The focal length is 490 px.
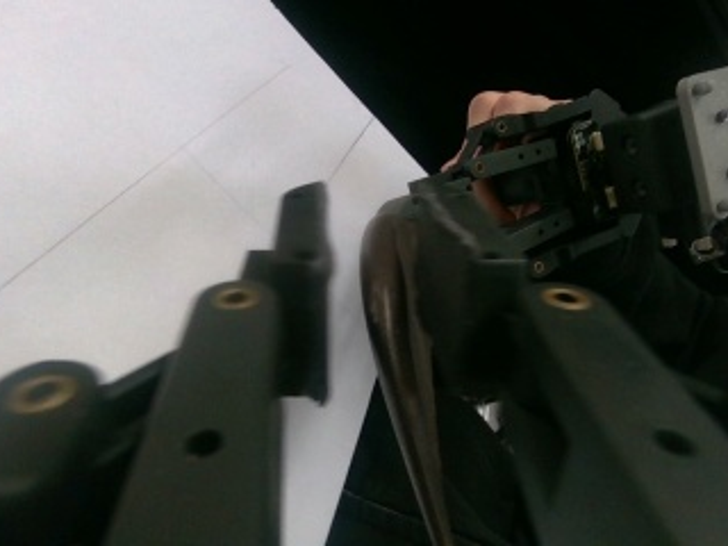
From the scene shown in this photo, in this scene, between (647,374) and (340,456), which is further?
(340,456)

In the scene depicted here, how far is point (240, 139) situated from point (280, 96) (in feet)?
0.281

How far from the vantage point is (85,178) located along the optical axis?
0.252 metres

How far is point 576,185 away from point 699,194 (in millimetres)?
49

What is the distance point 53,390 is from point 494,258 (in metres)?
0.068

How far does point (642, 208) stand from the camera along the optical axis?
0.229 m

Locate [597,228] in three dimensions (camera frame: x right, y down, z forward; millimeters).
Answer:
(114, -22, 246)

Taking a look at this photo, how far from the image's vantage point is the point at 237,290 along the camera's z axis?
8.3 cm

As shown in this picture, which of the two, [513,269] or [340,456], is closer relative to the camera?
[513,269]

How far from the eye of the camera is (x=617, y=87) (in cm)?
110.0

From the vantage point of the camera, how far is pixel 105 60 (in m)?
0.296

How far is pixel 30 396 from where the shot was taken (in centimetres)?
6.0

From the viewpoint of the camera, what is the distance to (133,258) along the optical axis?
9.92 inches

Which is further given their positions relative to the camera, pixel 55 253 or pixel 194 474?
pixel 55 253

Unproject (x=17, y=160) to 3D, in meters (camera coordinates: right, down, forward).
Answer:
(-0.169, -0.055, 0.229)

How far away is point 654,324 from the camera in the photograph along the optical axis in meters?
0.397

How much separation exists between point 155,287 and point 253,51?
0.260m
